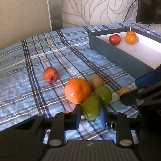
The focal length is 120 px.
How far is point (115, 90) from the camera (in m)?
0.20
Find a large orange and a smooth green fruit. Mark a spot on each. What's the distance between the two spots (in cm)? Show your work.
Large orange: pixel (77, 90), depth: about 16.7 cm
Smooth green fruit: pixel (91, 109), depth: about 14.7 cm
Offset across the image: about 2.9 cm
Depth offset = 16.7 - 14.7 = 2.0 cm
Distance = sqrt(offset across the image^2 + depth offset^2) = sqrt(2.9^2 + 2.0^2) = 3.5 cm
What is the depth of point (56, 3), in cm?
40.8
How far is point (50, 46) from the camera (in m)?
0.34
